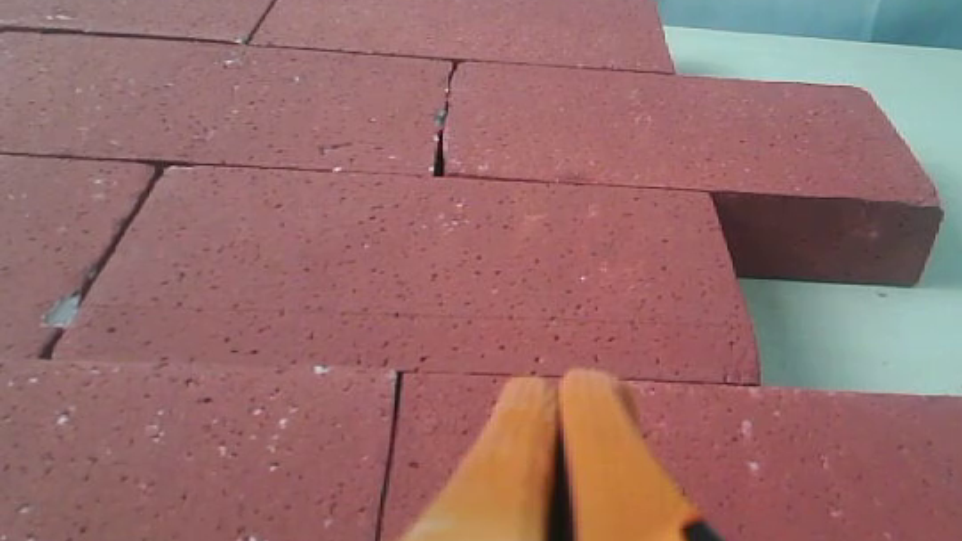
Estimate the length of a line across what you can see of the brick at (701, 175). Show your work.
Real size ≈ 23.1 cm
Opposite edges: (445, 159), (935, 190)
Apparent size = √((935 - 445)² + (190 - 159)²) = 491 px
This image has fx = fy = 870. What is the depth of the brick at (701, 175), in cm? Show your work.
Distance = focal length · real size / apparent size = 870 · 23.1 / 491 = 40.9 cm
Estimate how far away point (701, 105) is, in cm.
46.7
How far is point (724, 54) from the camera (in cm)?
64.4
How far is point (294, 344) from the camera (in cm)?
29.9
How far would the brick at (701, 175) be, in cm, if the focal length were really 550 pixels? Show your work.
Distance = focal length · real size / apparent size = 550 · 23.1 / 491 = 25.9 cm
